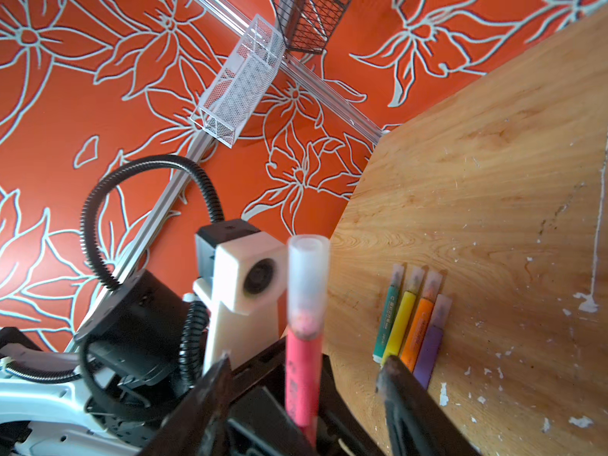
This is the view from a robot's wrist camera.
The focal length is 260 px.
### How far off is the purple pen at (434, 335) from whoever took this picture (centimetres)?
about 28.2 centimetres

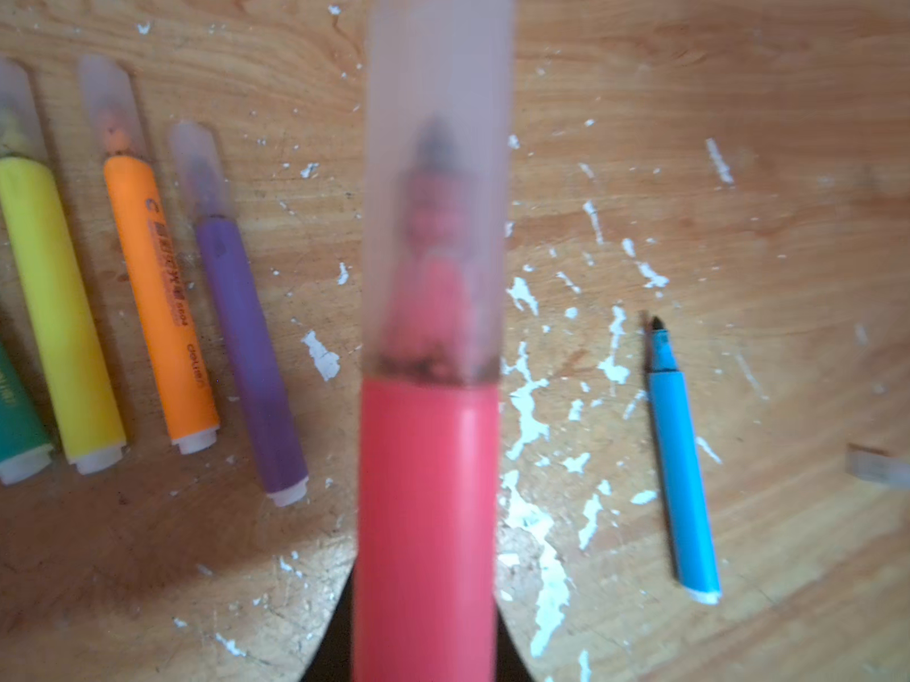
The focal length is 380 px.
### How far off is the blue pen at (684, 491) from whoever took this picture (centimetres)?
about 17.8 centimetres

